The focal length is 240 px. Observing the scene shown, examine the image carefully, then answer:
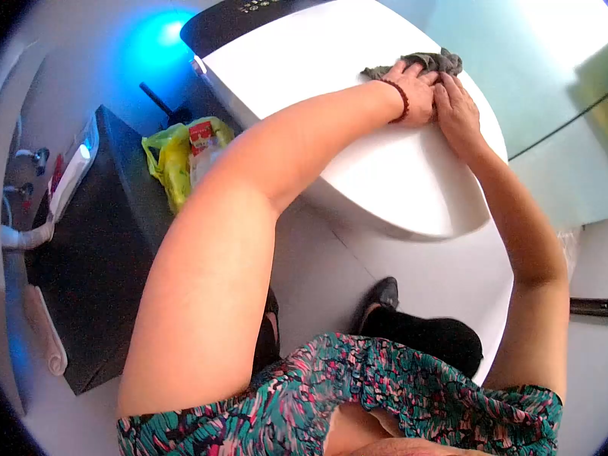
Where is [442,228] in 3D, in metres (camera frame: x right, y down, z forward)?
(0.183, 0.001, 0.272)

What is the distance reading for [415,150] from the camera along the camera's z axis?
273 millimetres

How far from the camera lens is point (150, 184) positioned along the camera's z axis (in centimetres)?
47.3

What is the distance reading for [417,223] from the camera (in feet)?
0.88

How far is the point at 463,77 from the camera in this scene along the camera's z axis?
0.938 feet

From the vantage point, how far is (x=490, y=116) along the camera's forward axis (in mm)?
274

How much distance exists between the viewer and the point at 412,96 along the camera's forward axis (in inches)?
9.17

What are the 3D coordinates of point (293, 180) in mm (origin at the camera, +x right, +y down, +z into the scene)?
(-9, -38, 186)

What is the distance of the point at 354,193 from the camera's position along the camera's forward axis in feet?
0.88

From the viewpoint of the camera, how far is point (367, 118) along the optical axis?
211mm

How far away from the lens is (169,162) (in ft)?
1.49
